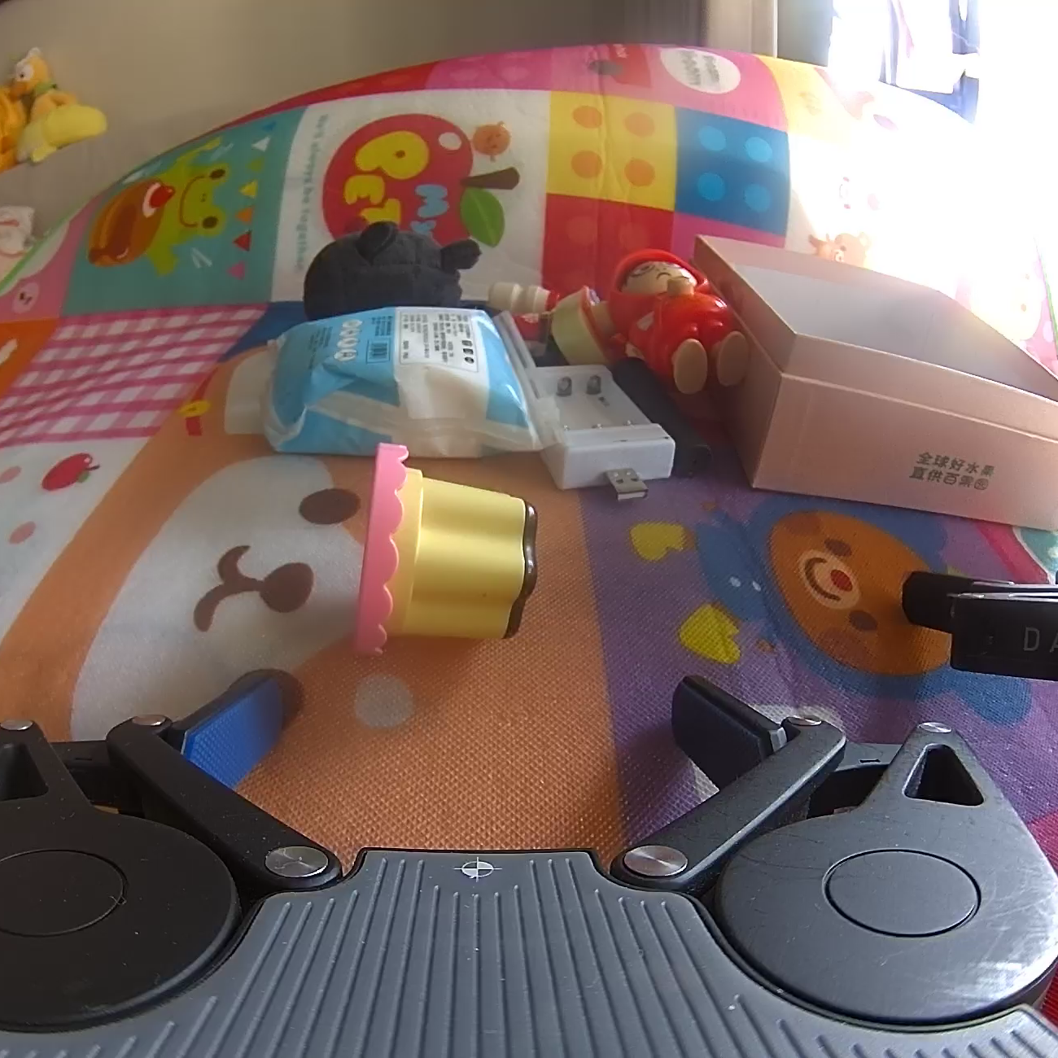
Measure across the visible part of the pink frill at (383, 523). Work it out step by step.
Actual size: about 5.0 cm
Endpoints: (369, 653), (393, 444)
Apparent size = sqrt((393 - 369)^2 + (653 - 444)^2) = 210 px
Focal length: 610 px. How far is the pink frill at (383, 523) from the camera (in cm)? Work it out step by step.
Distance = focal length * actual size / apparent size = 610 * 5.0 / 210 = 14.5 cm
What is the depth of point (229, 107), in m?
0.948
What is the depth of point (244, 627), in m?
0.173
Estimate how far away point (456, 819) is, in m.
0.129
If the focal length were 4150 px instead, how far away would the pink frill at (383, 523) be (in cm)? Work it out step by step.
Distance = focal length * actual size / apparent size = 4150 * 5.0 / 210 = 98.8 cm
